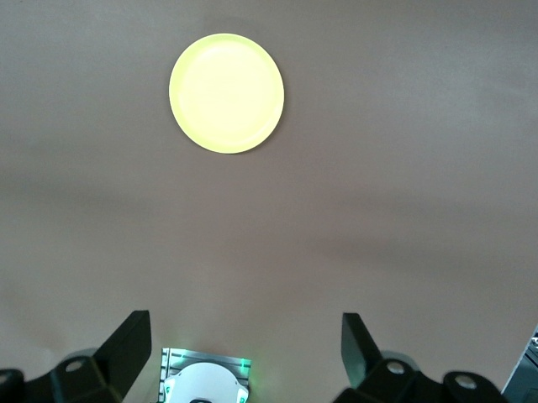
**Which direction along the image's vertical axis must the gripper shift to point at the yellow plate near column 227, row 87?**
Up.

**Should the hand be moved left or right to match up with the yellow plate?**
Left.

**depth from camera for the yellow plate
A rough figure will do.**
Roughly 53 centimetres.

